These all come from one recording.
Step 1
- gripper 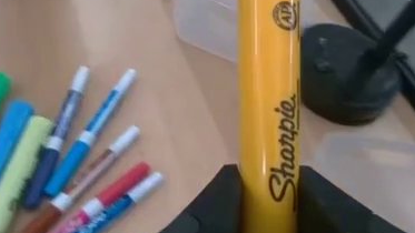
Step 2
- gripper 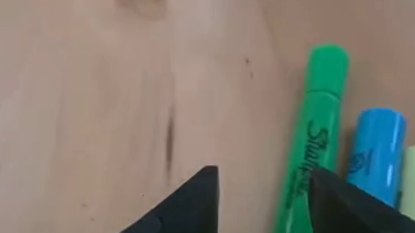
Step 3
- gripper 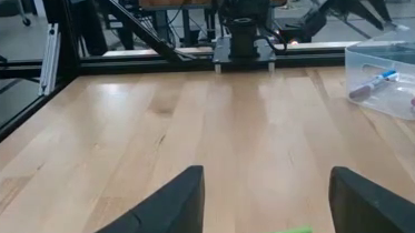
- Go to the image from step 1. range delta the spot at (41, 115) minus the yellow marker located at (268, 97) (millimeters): 217
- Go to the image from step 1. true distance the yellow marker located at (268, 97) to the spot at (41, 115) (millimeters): 267
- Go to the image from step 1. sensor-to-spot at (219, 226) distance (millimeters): 68
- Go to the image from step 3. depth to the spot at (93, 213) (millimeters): 369
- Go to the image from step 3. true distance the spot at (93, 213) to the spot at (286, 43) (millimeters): 549
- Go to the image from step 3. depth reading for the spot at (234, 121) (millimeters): 540
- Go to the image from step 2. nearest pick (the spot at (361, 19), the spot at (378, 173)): spot at (378, 173)
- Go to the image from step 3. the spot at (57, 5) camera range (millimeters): 737
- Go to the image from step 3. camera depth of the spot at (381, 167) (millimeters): 395
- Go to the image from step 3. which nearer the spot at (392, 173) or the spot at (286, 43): spot at (392, 173)
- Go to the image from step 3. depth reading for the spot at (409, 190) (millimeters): 356
